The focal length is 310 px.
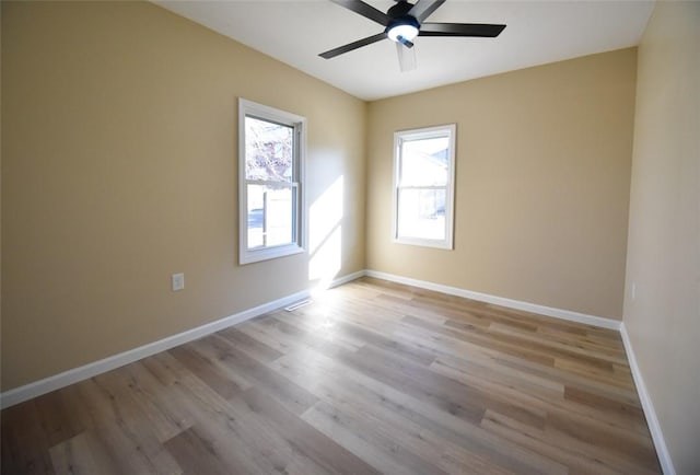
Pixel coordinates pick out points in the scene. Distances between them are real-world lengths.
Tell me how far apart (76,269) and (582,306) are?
4.23 metres

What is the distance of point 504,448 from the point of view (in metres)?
1.53

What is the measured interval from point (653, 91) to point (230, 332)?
3.72m

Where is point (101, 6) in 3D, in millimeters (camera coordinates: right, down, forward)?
(-1600, -1487, 2006)

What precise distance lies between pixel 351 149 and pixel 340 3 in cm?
249

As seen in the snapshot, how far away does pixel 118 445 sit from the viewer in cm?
153

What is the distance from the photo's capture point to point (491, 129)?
349 cm

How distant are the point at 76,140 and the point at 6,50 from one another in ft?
1.66

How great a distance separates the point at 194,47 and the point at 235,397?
8.64ft

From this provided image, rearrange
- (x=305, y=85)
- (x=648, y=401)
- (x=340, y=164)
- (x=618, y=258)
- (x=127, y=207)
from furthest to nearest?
(x=340, y=164)
(x=305, y=85)
(x=618, y=258)
(x=127, y=207)
(x=648, y=401)

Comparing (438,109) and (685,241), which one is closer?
(685,241)

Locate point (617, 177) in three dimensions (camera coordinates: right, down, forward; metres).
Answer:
(2.44, -0.54, 2.85)

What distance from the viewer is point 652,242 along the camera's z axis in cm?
197

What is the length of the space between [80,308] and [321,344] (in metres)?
1.67

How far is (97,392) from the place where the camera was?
1939 mm

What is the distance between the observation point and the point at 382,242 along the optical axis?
14.9ft

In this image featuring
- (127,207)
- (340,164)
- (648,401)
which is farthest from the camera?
(340,164)

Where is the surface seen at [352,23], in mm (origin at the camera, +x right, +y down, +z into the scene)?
(22, -1692, 2469)

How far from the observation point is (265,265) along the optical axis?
325cm

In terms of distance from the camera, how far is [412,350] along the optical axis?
8.16 ft

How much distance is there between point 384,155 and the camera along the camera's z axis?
4.41m

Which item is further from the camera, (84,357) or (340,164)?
(340,164)

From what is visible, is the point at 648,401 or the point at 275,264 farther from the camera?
the point at 275,264
